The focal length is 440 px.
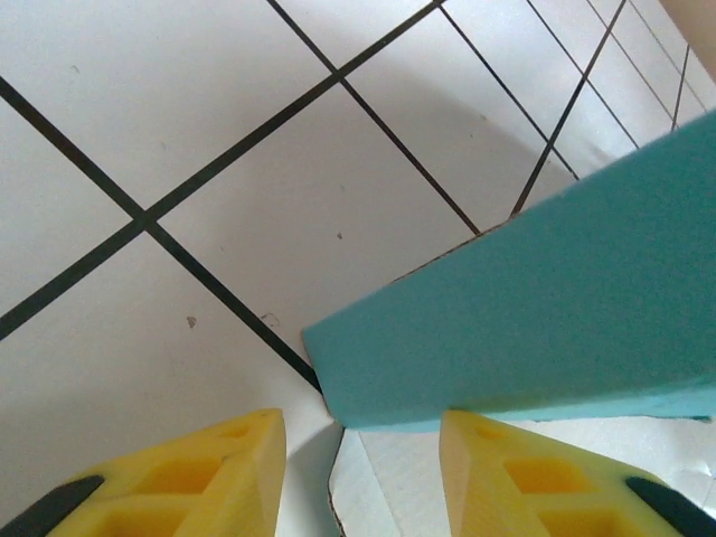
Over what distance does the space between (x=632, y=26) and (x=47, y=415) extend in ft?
1.700

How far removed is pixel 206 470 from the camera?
0.233ft

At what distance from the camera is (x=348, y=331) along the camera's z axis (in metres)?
0.117

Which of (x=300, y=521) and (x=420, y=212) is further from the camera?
(x=420, y=212)

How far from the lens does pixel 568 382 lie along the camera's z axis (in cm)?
7.1

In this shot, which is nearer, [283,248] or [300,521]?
[300,521]

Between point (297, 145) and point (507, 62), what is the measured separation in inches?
6.59

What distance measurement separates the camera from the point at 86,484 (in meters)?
0.063

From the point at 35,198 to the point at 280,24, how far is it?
0.110 metres

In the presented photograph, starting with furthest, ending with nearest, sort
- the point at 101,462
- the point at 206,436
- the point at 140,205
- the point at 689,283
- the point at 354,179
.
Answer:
the point at 354,179, the point at 140,205, the point at 101,462, the point at 206,436, the point at 689,283

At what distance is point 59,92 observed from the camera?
0.386 feet

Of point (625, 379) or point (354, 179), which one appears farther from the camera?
point (354, 179)

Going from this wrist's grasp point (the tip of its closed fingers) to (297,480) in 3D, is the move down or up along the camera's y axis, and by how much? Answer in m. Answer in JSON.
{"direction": "down", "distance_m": 0.023}

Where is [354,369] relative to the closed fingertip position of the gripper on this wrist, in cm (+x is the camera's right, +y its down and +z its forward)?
(-0.2, -0.8, 2.3)

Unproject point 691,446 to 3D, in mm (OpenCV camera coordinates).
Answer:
(179, 94, 233)

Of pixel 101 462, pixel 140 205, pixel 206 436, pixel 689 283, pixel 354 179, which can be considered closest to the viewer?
pixel 689 283

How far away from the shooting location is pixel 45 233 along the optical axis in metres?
0.106

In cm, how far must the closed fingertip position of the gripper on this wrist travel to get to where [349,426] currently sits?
3.6

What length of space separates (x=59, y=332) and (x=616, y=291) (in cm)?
11.3

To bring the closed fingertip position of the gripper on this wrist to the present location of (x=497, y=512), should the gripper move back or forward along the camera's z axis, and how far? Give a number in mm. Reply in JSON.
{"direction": "back", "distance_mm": 34}

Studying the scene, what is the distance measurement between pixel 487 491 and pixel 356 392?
0.058 metres

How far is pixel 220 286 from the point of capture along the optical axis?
125mm

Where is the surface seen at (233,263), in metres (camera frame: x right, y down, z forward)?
(-0.036, -0.002, 0.129)

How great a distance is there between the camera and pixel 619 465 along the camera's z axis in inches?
2.65

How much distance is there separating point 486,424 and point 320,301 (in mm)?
71

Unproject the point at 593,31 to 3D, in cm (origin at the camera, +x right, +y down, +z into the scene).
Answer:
(18.8, -18.9, 34.7)

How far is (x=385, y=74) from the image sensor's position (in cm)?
19.3
